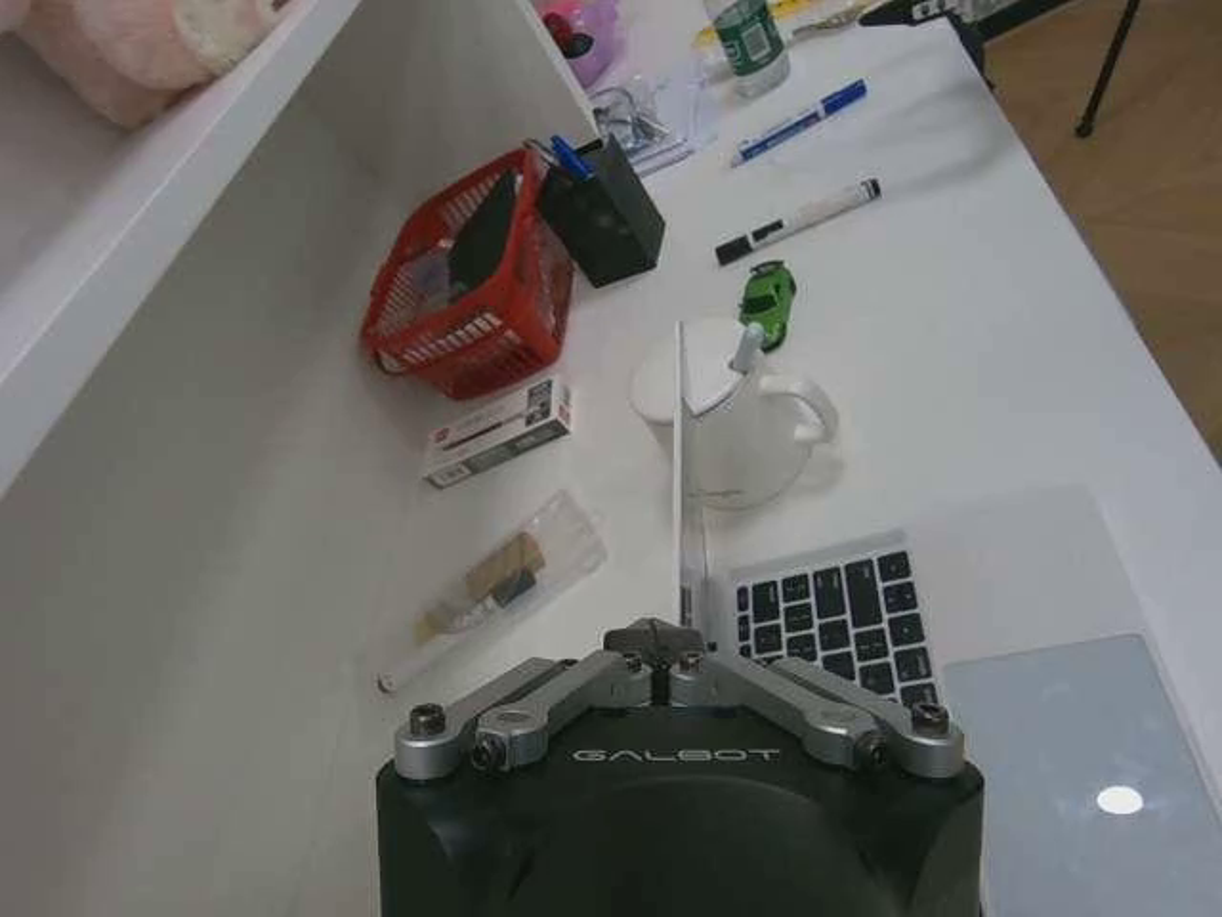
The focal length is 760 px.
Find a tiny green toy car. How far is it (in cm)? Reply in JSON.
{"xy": [770, 298], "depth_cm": 57.9}
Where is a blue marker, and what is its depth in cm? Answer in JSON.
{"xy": [800, 119], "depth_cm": 73.1}
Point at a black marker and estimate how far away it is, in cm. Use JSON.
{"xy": [800, 220], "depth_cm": 63.5}
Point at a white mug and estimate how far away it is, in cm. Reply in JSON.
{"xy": [745, 421], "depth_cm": 44.7}
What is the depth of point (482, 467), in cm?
67.7
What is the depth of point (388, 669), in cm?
57.6
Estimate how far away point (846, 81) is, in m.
0.747
